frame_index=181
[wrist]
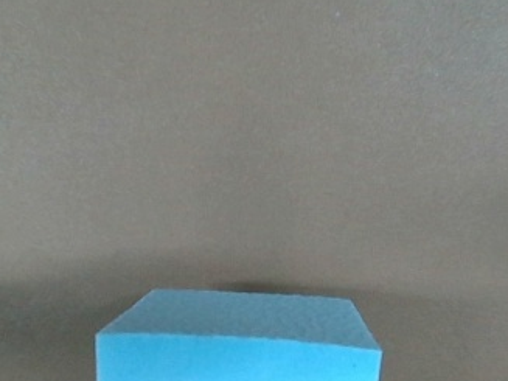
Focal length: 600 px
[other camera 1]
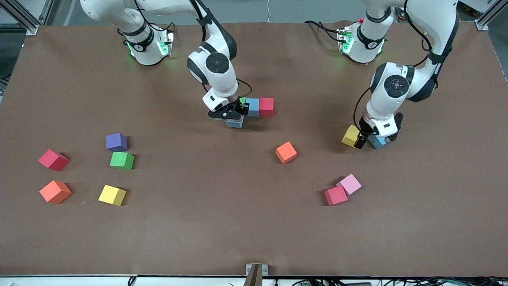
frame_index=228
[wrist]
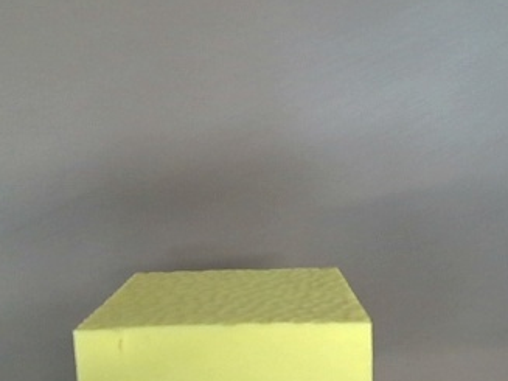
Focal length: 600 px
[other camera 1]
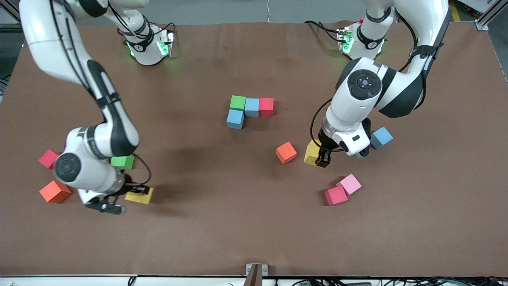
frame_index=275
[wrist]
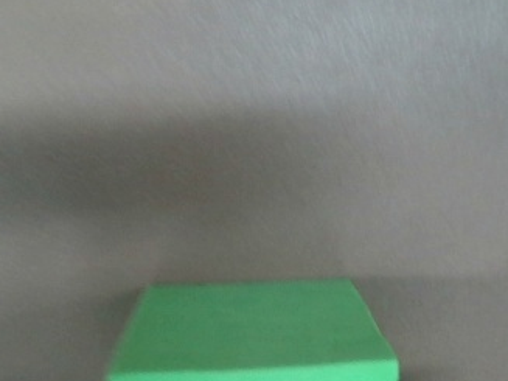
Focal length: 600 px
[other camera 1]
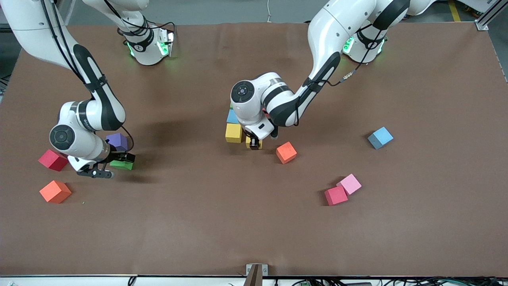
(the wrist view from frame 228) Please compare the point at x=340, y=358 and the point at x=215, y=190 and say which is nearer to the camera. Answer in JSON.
{"value": "point at x=340, y=358"}
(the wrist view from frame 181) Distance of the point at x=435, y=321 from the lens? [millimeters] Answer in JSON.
{"value_mm": 200}
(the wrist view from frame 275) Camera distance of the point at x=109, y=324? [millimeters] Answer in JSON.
{"value_mm": 175}
